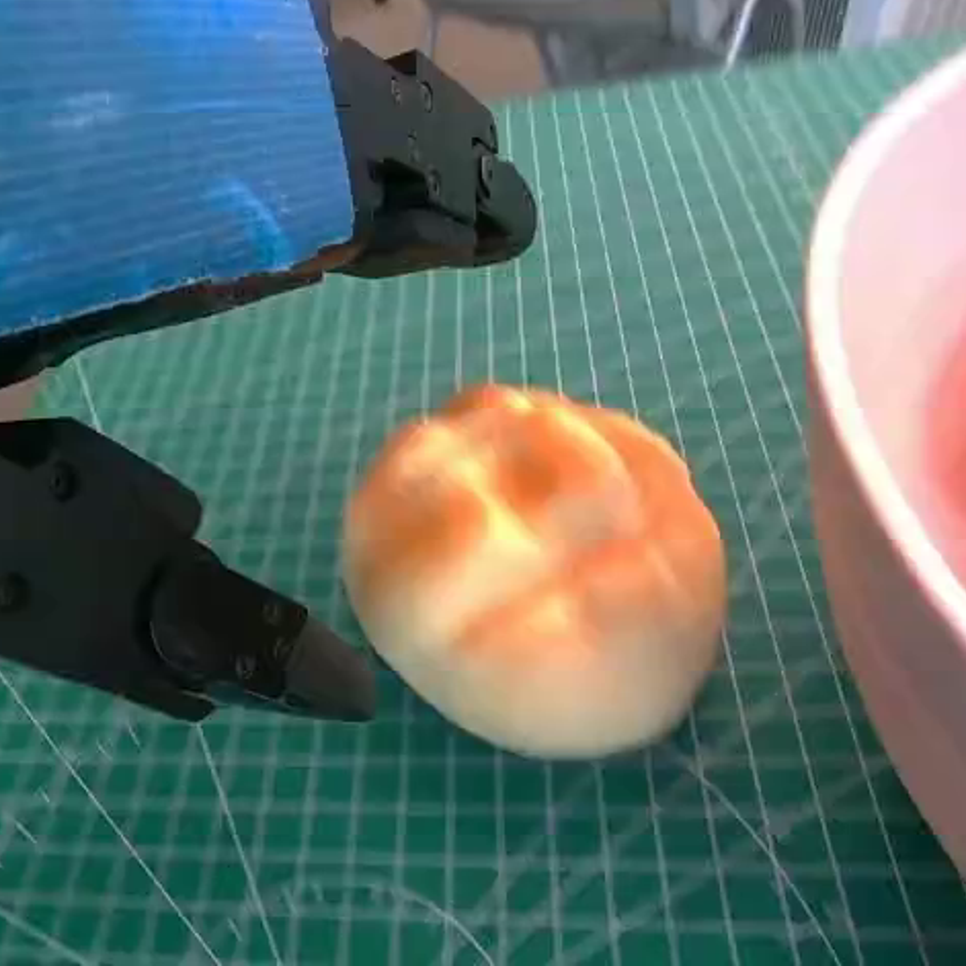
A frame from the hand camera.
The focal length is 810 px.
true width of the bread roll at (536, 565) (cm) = 7.6
